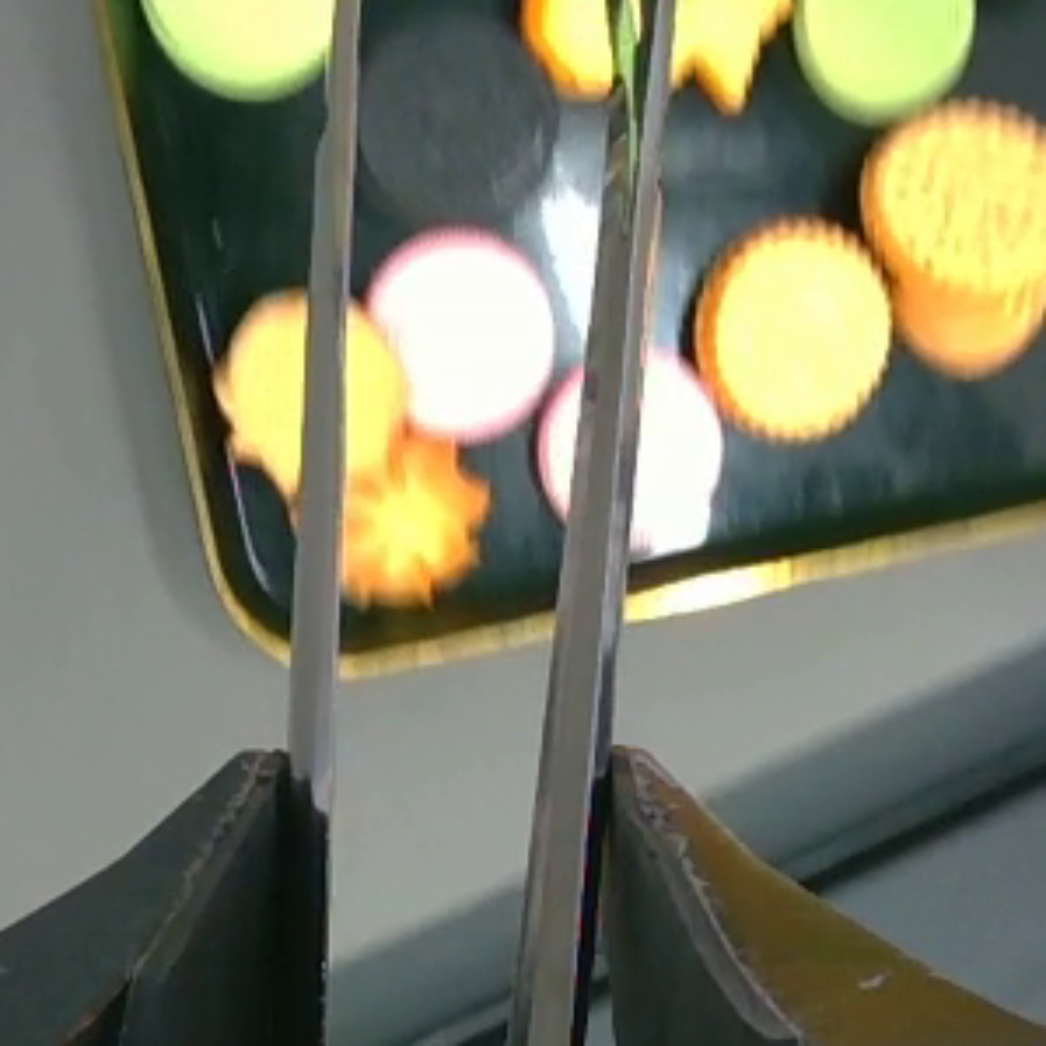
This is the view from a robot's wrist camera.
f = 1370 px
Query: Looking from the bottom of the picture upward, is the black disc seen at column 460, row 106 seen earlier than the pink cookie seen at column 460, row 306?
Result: No
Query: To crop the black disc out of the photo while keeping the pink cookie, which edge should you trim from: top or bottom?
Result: Top
